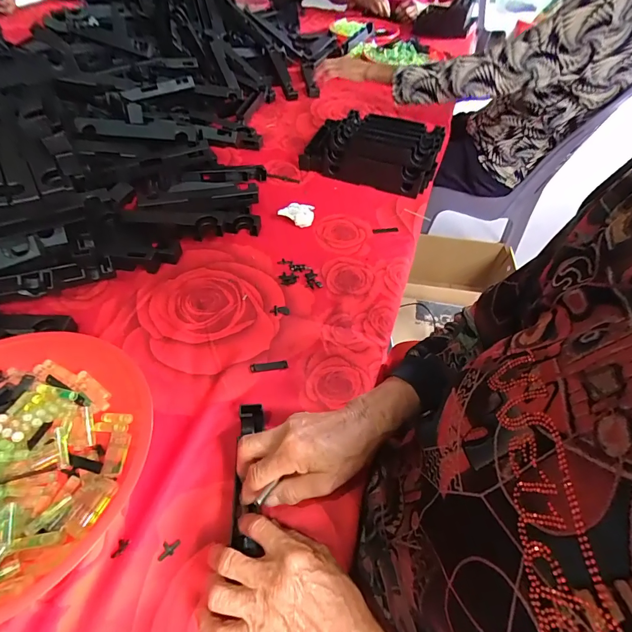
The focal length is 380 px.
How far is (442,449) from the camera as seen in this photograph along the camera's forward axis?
290mm

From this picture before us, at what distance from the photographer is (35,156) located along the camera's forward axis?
1.713 feet

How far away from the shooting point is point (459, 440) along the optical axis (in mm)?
269

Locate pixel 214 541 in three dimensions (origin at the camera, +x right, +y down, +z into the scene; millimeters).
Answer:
(-92, 205, 345)

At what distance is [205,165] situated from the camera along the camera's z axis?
703 mm

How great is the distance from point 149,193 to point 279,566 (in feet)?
2.124

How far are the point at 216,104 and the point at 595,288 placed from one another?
1008 mm

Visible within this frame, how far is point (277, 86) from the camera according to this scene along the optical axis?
3.331 feet

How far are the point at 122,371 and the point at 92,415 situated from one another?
0.207 ft

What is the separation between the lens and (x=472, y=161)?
1109mm

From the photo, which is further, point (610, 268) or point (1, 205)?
point (1, 205)

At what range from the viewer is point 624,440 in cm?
16.7

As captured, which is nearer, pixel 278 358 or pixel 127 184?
pixel 278 358

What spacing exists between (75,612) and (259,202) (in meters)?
0.588

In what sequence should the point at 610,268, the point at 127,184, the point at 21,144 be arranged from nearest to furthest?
the point at 610,268, the point at 21,144, the point at 127,184

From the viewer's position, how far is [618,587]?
0.155 m

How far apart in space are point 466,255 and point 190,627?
1.164 m

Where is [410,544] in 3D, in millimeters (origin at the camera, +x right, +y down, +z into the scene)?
(73, 178, 296)

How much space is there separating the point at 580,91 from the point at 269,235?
2.579ft

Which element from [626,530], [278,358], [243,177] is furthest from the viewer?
[243,177]

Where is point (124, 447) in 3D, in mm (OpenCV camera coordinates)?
(-189, 130, 374)

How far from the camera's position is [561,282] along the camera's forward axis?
255mm

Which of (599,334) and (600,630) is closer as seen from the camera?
(600,630)
